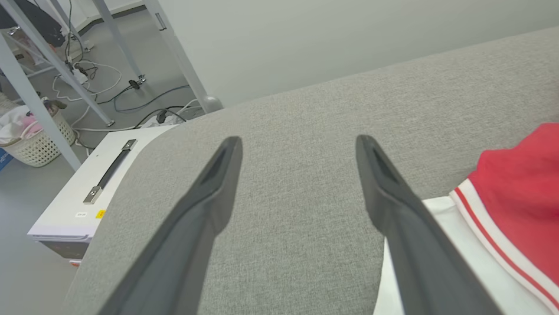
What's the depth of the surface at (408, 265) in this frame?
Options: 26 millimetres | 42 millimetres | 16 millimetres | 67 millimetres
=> 67 millimetres
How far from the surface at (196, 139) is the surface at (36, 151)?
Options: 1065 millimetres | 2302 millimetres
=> 1065 millimetres
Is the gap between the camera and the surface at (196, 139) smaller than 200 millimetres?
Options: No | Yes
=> No
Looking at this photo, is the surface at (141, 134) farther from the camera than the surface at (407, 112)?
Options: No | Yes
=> Yes
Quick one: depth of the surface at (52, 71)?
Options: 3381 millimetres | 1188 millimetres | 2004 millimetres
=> 2004 millimetres
